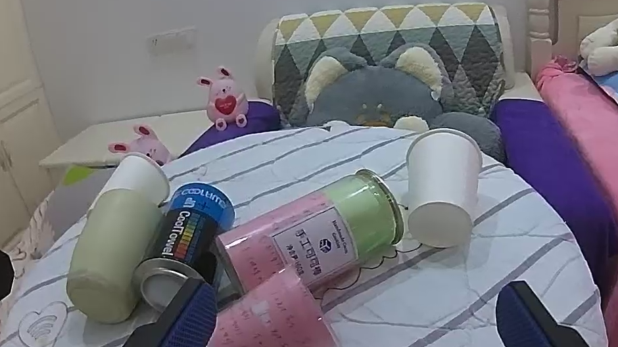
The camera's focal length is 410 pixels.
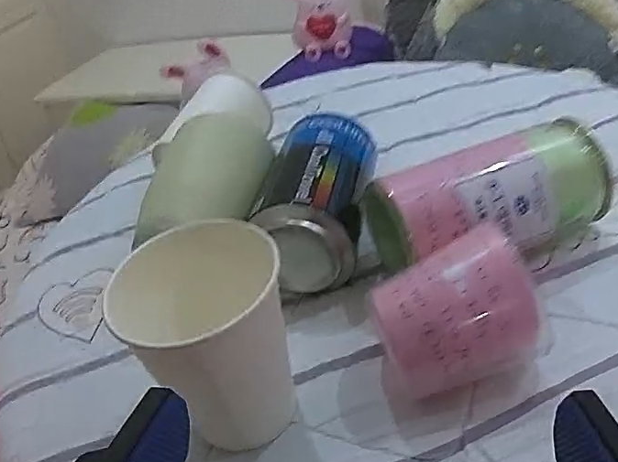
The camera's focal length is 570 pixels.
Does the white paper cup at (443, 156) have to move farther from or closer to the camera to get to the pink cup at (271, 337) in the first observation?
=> Closer.
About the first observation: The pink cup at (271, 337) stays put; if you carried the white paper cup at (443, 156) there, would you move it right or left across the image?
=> Left.
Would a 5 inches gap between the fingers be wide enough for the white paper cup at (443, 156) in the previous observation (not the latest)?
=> Yes.
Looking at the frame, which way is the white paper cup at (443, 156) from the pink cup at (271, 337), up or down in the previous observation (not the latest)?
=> Up.
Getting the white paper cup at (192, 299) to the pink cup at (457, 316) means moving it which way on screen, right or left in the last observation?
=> Right.
